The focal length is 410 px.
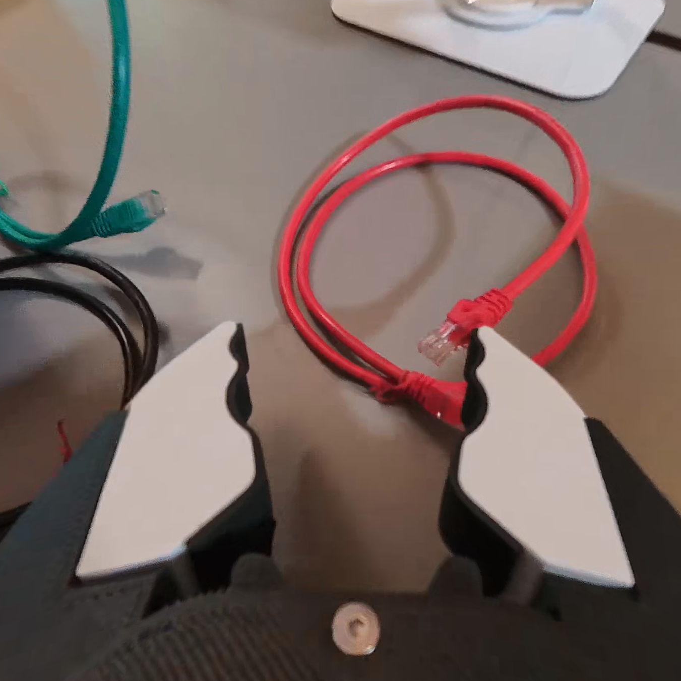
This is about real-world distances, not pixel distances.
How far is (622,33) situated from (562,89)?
8.7 cm

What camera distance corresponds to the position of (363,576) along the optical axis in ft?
0.476

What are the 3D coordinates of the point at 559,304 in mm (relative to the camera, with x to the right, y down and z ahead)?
(107, -17, 193)

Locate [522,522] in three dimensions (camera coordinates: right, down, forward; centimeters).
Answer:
(3.0, 3.1, 6.6)

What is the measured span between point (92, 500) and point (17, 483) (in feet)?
0.445

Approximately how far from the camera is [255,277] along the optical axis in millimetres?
212

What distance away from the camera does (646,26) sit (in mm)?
295

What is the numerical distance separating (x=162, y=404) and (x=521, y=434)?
7.9cm

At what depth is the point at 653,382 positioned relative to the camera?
172 millimetres

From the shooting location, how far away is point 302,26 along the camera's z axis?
326mm

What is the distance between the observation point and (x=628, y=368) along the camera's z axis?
17.6 centimetres

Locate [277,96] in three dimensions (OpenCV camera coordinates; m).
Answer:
(-0.042, -0.166, 0.285)

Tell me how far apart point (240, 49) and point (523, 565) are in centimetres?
37.3

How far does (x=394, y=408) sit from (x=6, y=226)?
8.64 inches

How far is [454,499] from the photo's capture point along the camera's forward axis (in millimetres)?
72

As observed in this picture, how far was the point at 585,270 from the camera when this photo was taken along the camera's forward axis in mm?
193

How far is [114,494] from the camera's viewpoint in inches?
2.83

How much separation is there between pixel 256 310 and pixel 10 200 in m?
0.172
